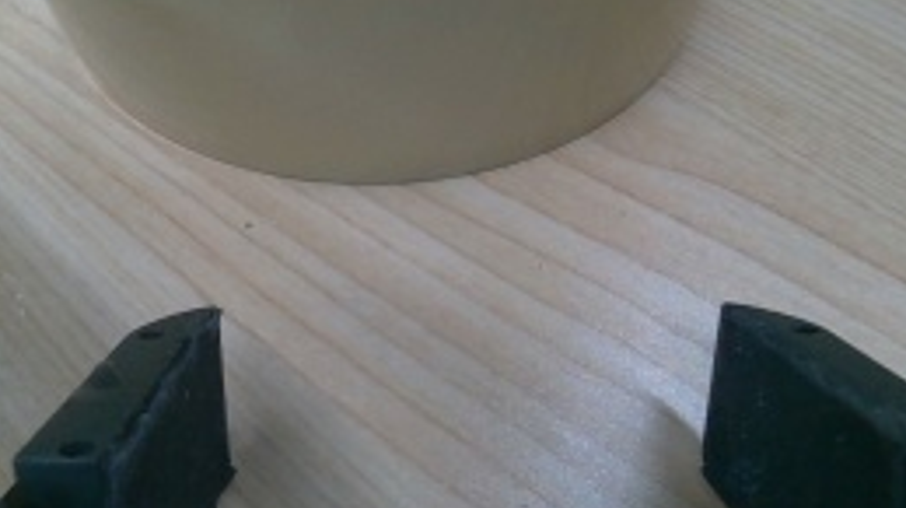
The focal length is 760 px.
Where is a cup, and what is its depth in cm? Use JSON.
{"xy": [355, 29], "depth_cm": 10.2}
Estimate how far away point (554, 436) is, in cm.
10.7
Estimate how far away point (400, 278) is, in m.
0.121
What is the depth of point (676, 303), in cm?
11.8
